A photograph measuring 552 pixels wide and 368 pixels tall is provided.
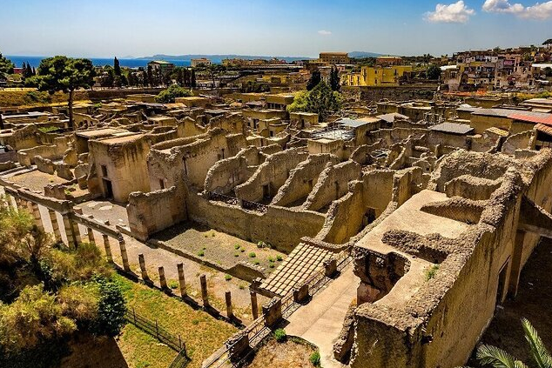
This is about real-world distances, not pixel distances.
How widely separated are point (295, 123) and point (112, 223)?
30933 mm

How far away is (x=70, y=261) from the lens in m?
16.4

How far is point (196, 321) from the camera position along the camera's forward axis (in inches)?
669

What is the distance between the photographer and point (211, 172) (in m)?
25.5

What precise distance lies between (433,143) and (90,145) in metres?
29.8

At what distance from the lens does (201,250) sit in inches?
897

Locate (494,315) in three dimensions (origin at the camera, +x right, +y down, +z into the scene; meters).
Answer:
(8.05, 4.85, 14.39)

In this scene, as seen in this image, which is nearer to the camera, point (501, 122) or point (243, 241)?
point (243, 241)

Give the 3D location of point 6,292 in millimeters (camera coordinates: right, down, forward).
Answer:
(-10659, 4300, 15014)

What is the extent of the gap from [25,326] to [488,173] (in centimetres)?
1986

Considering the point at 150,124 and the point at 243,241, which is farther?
the point at 150,124

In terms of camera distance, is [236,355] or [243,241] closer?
[236,355]

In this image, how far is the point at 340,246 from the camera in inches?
727

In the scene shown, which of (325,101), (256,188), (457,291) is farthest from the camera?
(325,101)

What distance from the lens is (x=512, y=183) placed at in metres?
14.1

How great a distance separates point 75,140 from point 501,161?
37383mm

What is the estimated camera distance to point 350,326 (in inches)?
476

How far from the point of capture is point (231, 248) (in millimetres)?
22711

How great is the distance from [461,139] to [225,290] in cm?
2580

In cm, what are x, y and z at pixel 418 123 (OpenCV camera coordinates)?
(1652, -709, 4467)

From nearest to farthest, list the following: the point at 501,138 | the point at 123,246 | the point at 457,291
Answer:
the point at 457,291, the point at 123,246, the point at 501,138

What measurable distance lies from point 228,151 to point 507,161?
66.4 ft

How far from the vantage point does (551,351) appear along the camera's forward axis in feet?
42.1
